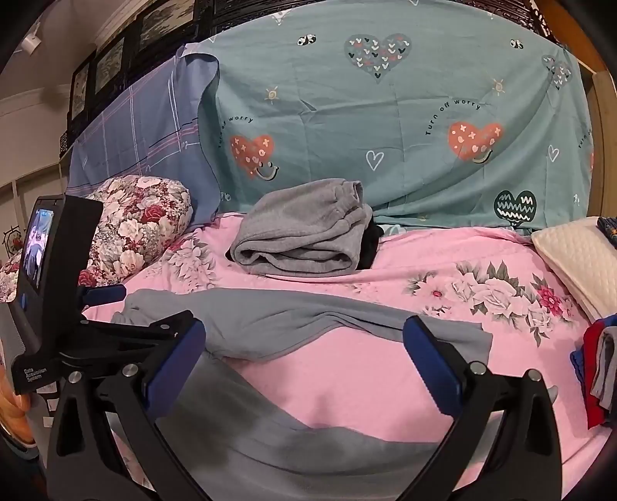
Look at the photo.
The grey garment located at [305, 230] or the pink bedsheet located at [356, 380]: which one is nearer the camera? pink bedsheet
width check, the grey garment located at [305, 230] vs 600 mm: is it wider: No
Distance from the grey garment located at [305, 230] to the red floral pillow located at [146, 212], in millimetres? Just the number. 454
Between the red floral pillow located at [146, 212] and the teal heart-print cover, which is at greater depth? red floral pillow
